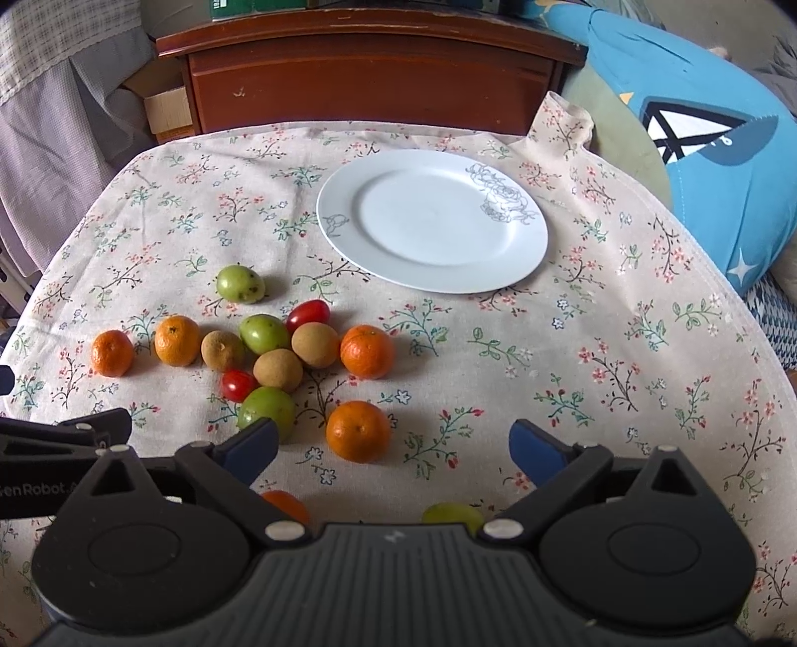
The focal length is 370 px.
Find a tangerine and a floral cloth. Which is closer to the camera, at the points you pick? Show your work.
Tangerine: pixel (366, 347), depth ≈ 21.0 cm
Floral cloth: pixel (626, 344), depth ≈ 25.0 cm
Depths: 21.0 < 25.0
Closer to the camera: tangerine
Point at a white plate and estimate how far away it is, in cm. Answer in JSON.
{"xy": [430, 221], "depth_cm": 31.4}
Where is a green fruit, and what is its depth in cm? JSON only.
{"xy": [272, 403], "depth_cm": 18.7}
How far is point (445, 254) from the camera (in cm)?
28.9
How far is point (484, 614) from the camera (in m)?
0.038
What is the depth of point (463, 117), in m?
0.393
